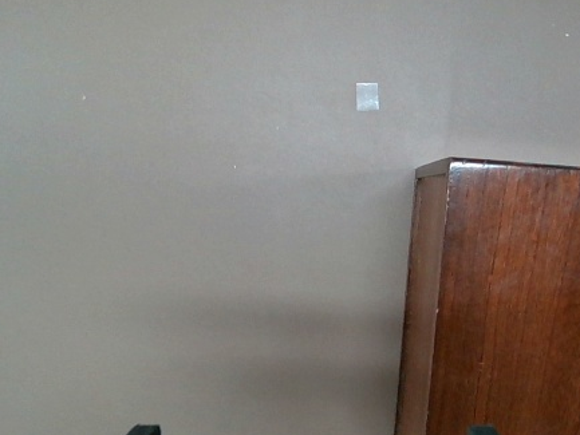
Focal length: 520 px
**Question:** How far away does pixel (508, 324) sit from the point where this was shot? Use cm.
**Answer:** 36.5 cm

**Question:** Depth to pixel (225, 384), please. Use cm.
**Answer:** 60.5 cm

**Question:** How far off is pixel (119, 269) from pixel (110, 331)? Use cm.
**Answer:** 7.3 cm

**Question:** What is the Euclidean distance between pixel (508, 324) and pixel (244, 276)? Use cm.
**Answer:** 31.4 cm

**Question:** Depth reading at pixel (110, 331)? Use cm.
**Answer:** 61.7 cm

**Question:** From where this photo was taken, how far away is pixel (135, 60)? Use cm.
**Answer:** 59.9 cm

